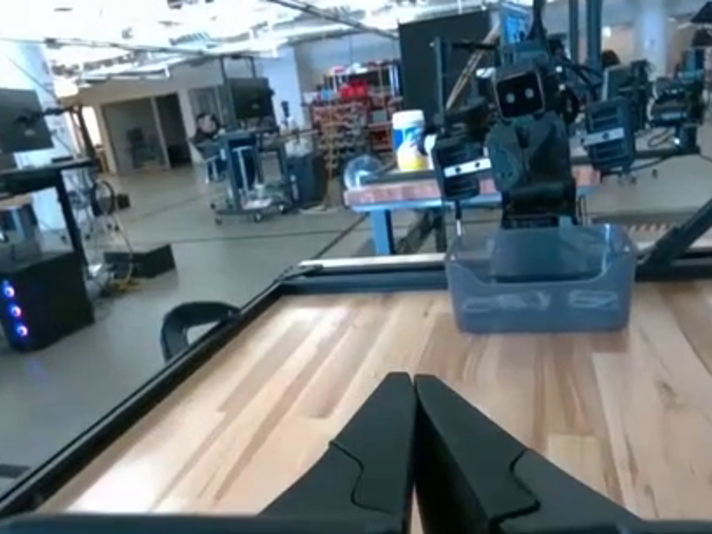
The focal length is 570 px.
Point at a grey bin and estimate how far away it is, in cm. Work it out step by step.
Position in the image: (517, 287)
Edge pixels: (449, 284), (634, 277)
Size in the image = √((634 − 449)² + (284 − 277)²) = 185 px
Physical size ≈ 18.6 cm
Distance from the camera = focal length × physical size / size in the image = 570 × 18.6 / 185 = 57.3 cm
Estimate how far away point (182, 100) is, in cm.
508.2
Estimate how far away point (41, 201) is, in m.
4.04
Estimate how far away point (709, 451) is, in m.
0.38
